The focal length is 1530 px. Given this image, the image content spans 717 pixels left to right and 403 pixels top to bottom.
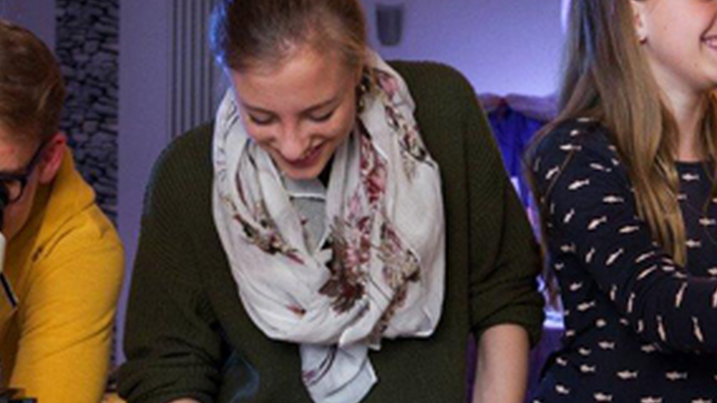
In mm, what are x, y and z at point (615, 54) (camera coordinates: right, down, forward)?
(396, -227, 2336)

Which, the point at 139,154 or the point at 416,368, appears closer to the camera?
the point at 416,368

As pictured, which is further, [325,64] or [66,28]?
[66,28]

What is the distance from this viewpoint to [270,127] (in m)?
2.09

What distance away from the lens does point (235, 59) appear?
205cm

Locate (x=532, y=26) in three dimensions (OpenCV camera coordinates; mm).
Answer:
(1153, -1163, 10105)

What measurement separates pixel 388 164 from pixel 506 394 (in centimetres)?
39

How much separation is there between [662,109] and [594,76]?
12cm

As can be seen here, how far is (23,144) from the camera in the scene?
6.47ft

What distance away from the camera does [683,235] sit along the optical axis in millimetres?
2166

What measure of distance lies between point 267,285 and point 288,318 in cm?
6

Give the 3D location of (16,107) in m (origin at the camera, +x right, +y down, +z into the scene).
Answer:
(-0.43, -0.12, 1.95)

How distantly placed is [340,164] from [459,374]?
366mm

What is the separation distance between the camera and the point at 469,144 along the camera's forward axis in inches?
93.7

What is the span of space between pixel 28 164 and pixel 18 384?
0.30 meters

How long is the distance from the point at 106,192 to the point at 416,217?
906cm

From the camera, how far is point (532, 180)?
2.29m

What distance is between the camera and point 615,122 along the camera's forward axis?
2274 millimetres

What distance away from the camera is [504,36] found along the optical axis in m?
10.2

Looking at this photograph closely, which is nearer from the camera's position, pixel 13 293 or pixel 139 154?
pixel 13 293

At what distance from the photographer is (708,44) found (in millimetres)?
2309
